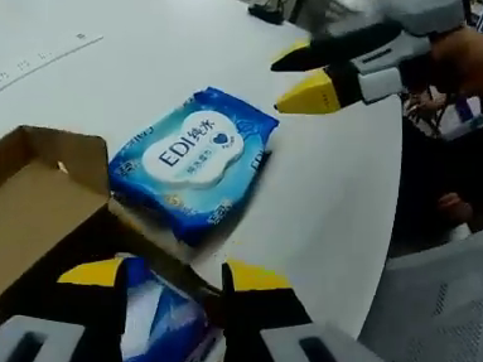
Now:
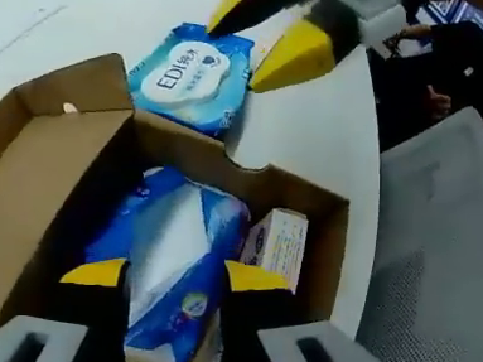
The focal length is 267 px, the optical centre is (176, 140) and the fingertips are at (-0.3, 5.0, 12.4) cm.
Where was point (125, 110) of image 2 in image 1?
[103, 195]
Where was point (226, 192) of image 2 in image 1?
[189, 296]
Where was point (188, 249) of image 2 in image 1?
[130, 342]
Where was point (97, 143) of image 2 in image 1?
[75, 218]
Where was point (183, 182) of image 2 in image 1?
[148, 277]
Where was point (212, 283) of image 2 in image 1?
out of view
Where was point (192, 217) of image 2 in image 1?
[143, 315]
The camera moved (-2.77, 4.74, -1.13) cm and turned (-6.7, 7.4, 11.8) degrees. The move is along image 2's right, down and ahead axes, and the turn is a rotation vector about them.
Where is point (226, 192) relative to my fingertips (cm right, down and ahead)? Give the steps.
Same point in image 1: (189, 296)
Lens distortion: too large to triangulate
Estimated depth ≈ 17.9 cm
Right of the camera = (x - centre x) · depth / focal length = (226 - 176) · 17.9 / 267 = 3.4 cm
Down from the camera = (y - centre y) · depth / focal length = (192 - 140) · 17.9 / 267 = 3.5 cm
Offset = (right, down, depth) - fingertips = (3.4, 3.5, 17.9) - (-0.3, 5.0, 12.4) = (3.7, -1.5, 5.5) cm
Would closing now pinch that exact spot? no
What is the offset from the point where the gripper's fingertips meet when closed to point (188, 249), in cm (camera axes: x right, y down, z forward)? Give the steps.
Same point in image 1: (130, 342)
Lens distortion: too large to triangulate
Estimated depth ≈ 14.5 cm
Right of the camera ≈ 0.7 cm
Down from the camera ≈ 6.3 cm
Offset = (right, down, depth) - fingertips = (0.7, 6.3, 14.5) - (-0.3, 5.0, 12.4) = (1.0, 1.3, 2.1) cm
Would closing now pinch that exact spot? no
